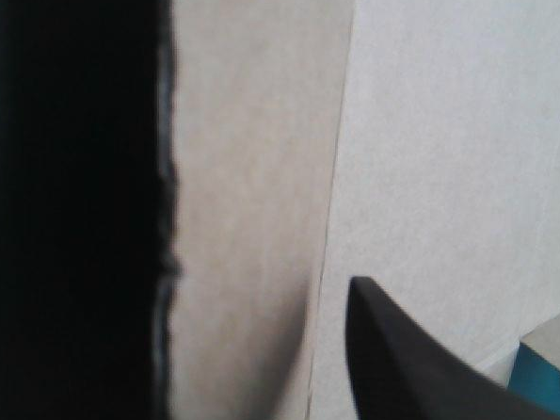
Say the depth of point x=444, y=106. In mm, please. 190
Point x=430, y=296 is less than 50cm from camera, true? Yes
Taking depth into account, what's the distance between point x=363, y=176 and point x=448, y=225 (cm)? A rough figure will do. 7
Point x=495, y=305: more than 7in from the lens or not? Yes
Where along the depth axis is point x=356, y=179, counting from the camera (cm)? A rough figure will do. 16
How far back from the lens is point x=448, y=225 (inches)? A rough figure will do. 8
